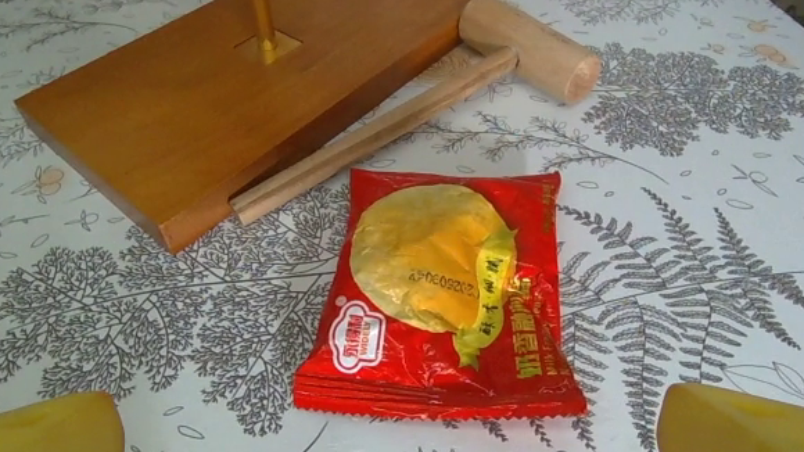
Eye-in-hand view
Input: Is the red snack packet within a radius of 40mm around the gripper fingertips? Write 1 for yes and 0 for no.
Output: 0
